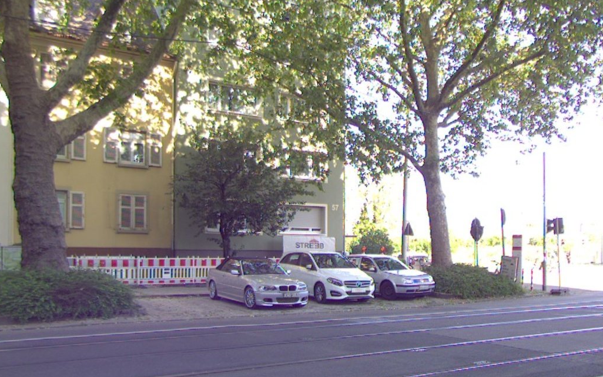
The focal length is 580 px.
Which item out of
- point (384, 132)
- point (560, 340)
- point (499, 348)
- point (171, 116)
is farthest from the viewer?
point (171, 116)

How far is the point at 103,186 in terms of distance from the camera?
2671 centimetres

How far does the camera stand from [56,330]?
33.3ft

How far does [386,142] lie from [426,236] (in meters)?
3.83

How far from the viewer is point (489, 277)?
20513mm

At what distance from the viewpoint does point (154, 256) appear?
21.2m

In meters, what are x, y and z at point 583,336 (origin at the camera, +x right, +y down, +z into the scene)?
(4.74, 2.36, 9.38)

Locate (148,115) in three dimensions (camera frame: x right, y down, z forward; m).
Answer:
(-7.23, -3.26, 28.11)

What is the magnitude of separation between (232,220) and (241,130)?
5552mm

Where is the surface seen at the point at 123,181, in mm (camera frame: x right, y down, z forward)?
(-8253, -285, 27202)

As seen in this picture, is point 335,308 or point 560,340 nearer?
point 560,340

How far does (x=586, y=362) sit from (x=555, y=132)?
21061mm

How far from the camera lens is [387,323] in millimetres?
10907

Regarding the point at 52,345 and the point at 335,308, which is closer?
the point at 52,345

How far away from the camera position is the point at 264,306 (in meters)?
15.3

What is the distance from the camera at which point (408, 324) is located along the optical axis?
10.8m

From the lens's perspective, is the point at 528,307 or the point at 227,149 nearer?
the point at 528,307

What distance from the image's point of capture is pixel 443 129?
88.1 ft

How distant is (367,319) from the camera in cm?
1160

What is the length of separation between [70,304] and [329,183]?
20958 millimetres

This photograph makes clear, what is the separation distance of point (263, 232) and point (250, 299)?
14628mm

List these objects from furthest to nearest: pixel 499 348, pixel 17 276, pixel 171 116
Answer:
pixel 171 116 > pixel 17 276 > pixel 499 348

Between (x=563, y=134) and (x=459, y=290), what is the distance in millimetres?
10741
